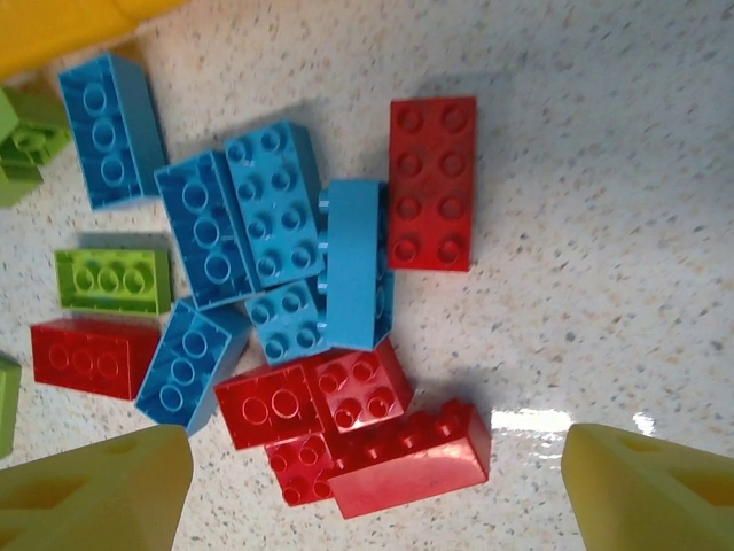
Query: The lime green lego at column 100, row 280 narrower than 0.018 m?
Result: no
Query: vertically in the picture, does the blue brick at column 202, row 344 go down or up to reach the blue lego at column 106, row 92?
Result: up
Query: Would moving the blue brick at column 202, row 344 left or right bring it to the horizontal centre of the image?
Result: right
